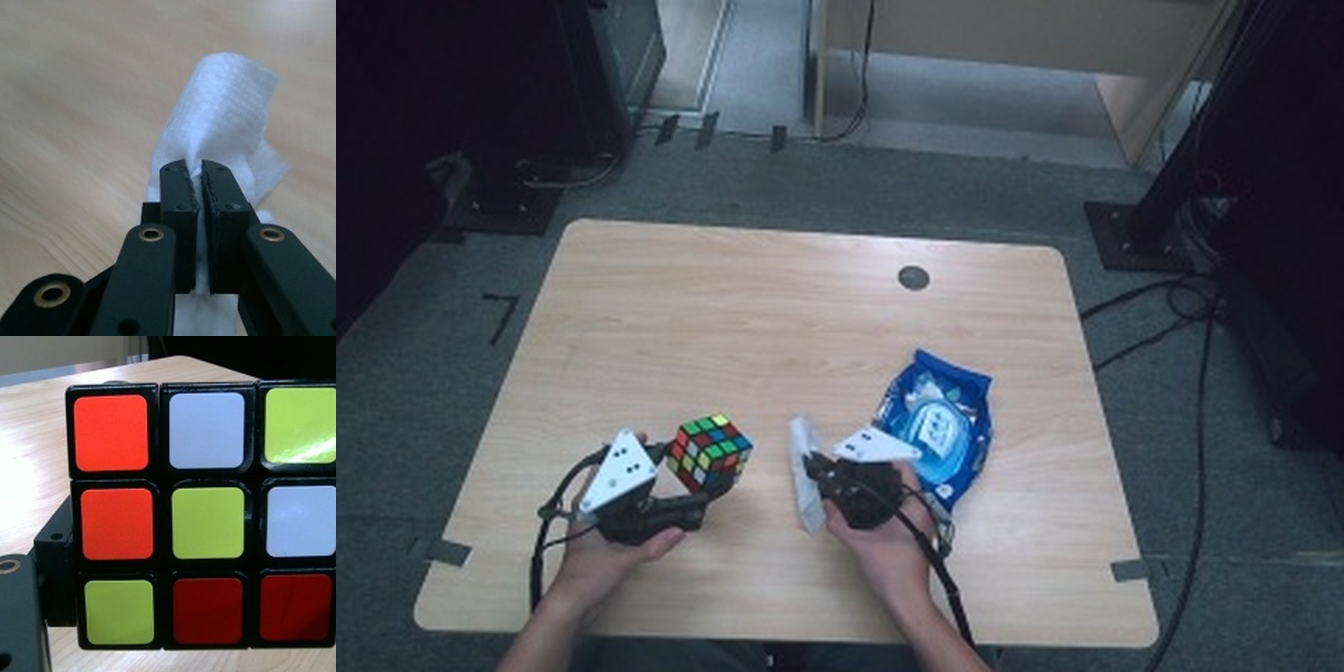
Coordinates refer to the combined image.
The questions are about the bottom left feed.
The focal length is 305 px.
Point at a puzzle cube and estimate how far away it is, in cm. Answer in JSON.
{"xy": [206, 515], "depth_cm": 6.8}
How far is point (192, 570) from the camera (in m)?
0.07
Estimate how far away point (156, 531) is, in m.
0.07
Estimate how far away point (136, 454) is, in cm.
6.7
